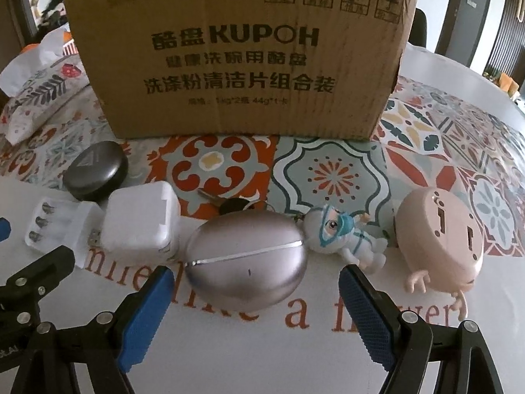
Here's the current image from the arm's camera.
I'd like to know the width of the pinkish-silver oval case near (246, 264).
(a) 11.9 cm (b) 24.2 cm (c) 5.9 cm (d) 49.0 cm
c
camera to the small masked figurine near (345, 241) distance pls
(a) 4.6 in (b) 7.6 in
a
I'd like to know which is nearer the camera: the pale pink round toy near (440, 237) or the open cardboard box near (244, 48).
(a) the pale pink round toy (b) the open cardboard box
a
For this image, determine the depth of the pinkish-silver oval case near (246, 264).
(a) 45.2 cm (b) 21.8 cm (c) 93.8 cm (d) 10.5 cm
d
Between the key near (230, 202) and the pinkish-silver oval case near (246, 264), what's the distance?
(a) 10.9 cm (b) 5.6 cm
b
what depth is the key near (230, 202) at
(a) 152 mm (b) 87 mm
a
